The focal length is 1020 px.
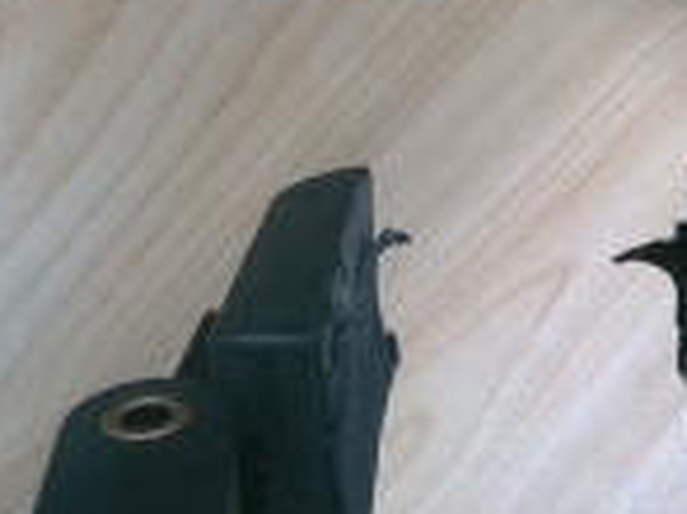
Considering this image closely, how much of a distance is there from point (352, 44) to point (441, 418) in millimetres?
88

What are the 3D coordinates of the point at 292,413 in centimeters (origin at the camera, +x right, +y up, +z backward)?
(-0.4, -1.3, -8.3)

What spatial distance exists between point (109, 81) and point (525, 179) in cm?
9.6

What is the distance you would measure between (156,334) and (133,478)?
149mm

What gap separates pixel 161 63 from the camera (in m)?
0.23

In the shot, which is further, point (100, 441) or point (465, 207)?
point (465, 207)

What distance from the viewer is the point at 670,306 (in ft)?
0.77

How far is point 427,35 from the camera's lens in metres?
0.24

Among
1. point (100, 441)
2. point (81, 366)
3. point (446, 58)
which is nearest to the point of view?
point (100, 441)

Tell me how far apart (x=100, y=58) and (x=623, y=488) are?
0.15 m

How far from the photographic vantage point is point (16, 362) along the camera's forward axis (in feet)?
0.70

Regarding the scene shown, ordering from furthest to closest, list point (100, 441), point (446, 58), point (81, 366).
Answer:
point (446, 58), point (81, 366), point (100, 441)

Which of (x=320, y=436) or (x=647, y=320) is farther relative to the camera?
(x=647, y=320)

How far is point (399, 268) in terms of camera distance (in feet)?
0.75

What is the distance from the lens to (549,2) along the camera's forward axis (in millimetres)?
247

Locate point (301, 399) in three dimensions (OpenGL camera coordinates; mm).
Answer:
(-3, -12, -83)

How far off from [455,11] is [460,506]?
0.12 m

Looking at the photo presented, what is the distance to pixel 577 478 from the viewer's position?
0.727 ft

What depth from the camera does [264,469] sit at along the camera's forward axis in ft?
0.28

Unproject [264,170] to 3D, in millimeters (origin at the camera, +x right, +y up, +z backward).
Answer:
(-17, 19, -229)

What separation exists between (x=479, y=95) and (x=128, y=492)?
0.601ft

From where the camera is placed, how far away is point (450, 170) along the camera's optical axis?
23.4 centimetres
